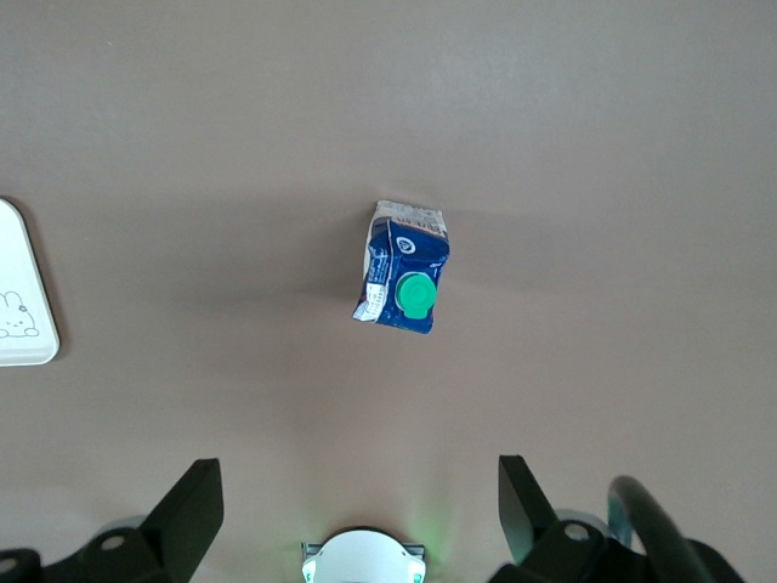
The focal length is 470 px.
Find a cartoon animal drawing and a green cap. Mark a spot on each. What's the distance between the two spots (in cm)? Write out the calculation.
Cartoon animal drawing: at (32, 328), depth ~ 60.5 cm
Green cap: at (402, 283), depth ~ 37.0 cm
Gap across the image ~ 47.9 cm
Depth gap = 60.5 - 37.0 = 23.5 cm
Distance = sqrt(gap across the image**2 + depth gap**2) = sqrt(47.9**2 + 23.5**2) = 53.4 cm
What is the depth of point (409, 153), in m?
0.529
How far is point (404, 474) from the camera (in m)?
0.673
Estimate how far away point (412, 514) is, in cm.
69.7
